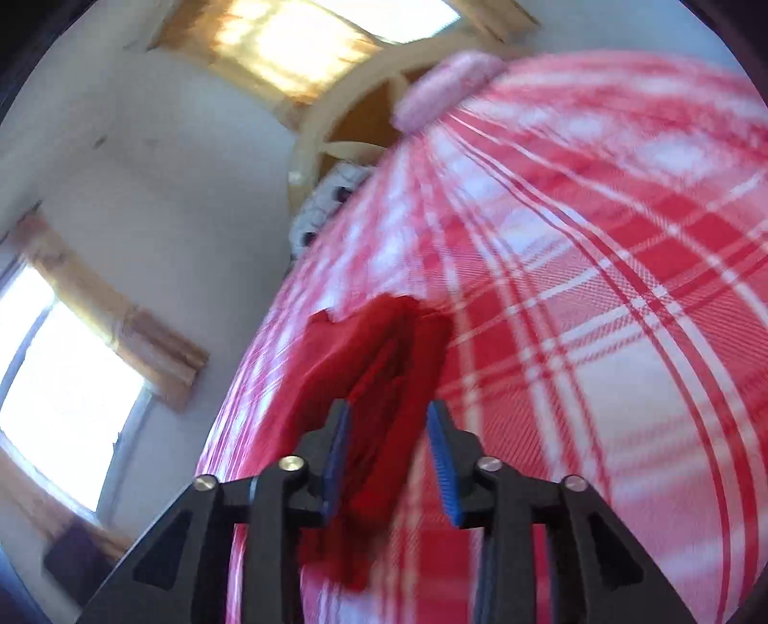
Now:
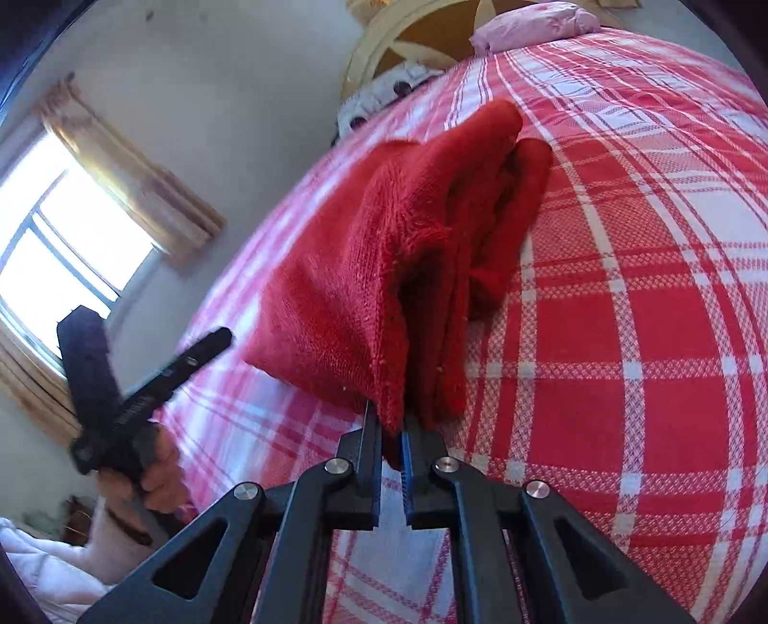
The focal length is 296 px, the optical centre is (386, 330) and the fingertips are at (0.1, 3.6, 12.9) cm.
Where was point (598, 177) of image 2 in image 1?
[489, 360]
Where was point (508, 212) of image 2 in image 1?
[400, 415]
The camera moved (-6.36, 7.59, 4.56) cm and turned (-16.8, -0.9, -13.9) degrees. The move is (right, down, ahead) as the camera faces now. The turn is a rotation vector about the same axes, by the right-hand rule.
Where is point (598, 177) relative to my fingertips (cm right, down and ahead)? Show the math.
Match in image 1: (489, 360)
Lens distortion: too large to triangulate
Depth ≈ 12.7 cm
Right of the camera ≈ 12.9 cm
Down from the camera ≈ -9.3 cm
Offset = (right, down, depth) - fingertips = (12.9, -9.3, 12.7) - (0.1, 3.6, 12.9) = (12.8, -12.9, -0.2) cm
Is that point where the fingertips would close? no
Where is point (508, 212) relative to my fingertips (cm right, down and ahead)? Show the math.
Match in image 1: (400, 415)
Lens distortion: too large to triangulate
Depth ≈ 14.8 cm
Right of the camera ≈ 6.9 cm
Down from the camera ≈ -6.7 cm
Offset = (right, down, depth) - fingertips = (6.9, -6.7, 14.8) - (0.1, 3.6, 12.9) = (6.8, -10.3, 1.9) cm
Is that point where the fingertips would close? no
